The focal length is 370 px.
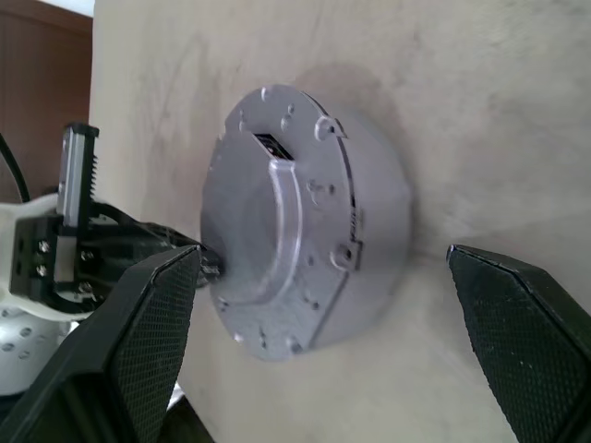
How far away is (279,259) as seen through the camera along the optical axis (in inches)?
4.44

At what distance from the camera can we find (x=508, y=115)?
9.3 centimetres

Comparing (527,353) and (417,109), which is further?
(417,109)

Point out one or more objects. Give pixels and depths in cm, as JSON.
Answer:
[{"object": "housing", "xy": [305, 249], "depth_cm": 10.9}]

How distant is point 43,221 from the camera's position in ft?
0.497

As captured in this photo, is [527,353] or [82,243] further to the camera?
[82,243]

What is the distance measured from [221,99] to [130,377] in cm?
19.0

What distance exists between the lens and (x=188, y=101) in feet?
0.832

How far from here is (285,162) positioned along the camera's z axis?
11.3 cm

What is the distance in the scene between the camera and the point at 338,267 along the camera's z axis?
0.098 m

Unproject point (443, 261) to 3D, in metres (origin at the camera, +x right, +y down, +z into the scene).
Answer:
(0.045, 0.011, 0.107)

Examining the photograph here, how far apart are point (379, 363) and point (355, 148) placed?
7.2 centimetres

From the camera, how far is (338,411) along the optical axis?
13.7 centimetres

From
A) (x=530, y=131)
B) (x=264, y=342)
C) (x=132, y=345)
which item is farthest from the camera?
(x=264, y=342)

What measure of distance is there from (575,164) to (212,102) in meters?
0.194

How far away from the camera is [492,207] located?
0.318 ft

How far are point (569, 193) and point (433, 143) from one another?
0.037 m

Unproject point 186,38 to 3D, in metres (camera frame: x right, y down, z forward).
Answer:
(-0.074, -0.131, 0.257)
